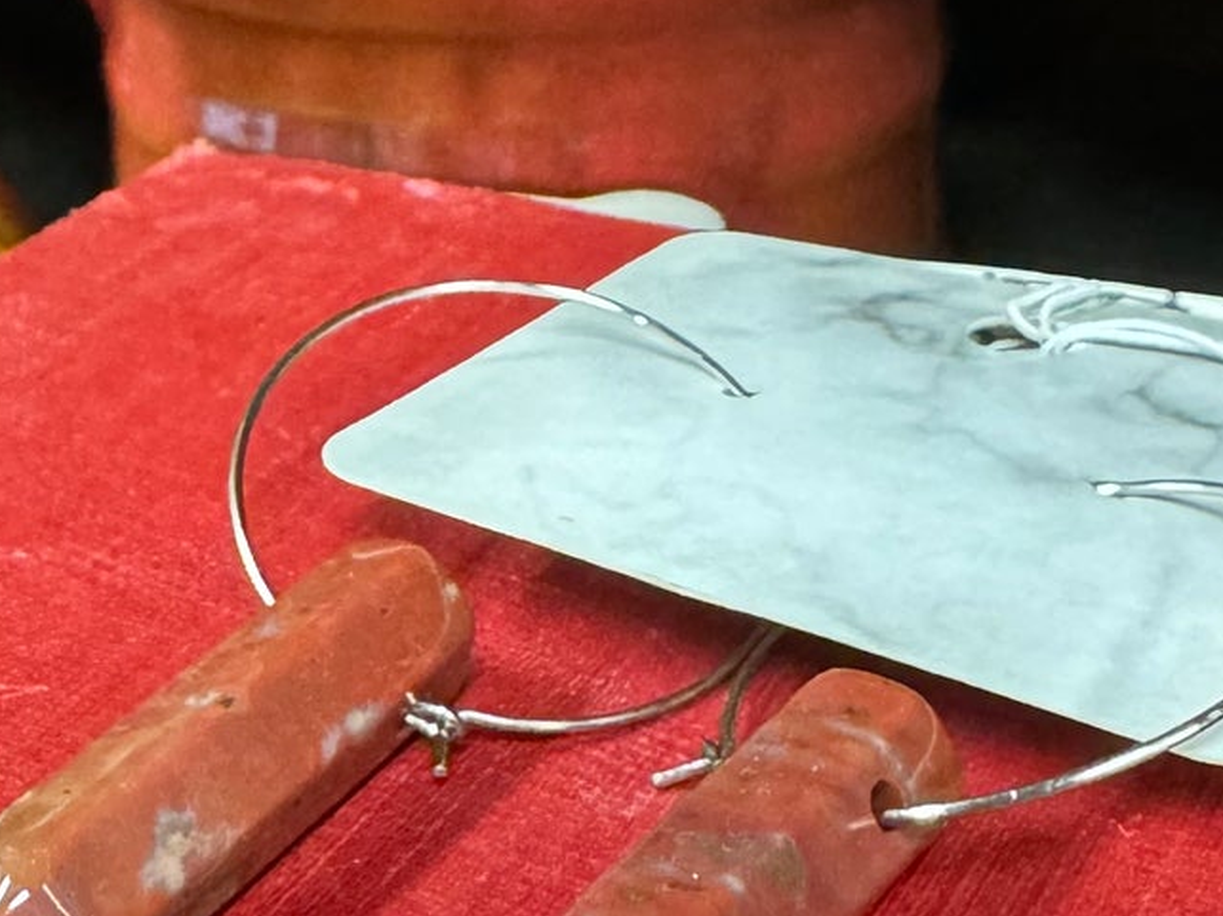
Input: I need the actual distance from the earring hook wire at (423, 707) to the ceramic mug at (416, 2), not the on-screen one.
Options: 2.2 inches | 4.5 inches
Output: 4.5 inches
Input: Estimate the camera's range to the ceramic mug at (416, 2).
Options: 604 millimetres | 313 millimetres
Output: 313 millimetres
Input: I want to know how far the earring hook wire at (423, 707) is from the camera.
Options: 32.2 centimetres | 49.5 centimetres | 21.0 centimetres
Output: 21.0 centimetres
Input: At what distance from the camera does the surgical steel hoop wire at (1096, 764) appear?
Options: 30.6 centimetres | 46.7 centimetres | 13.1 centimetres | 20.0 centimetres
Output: 20.0 centimetres
